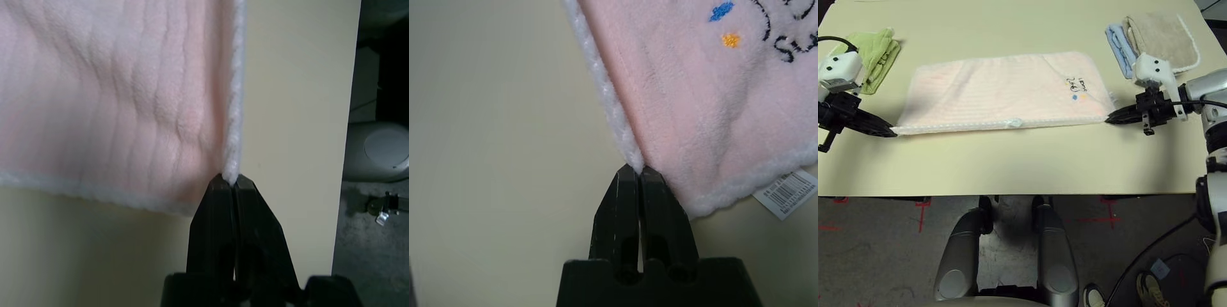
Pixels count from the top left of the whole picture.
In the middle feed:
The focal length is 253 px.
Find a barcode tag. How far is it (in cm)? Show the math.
Location: (787, 194)
Endpoints: (778, 179), (800, 206)
Size in the image = sqrt((800 - 778)**2 + (206 - 179)**2) = 35 px
True size ~ 1.5 cm
Depth = focal length * true size / size in the image = 253 * 1.5 / 35 = 10.8 cm
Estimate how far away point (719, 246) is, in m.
0.116
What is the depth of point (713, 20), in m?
0.123
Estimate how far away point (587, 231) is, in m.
0.126
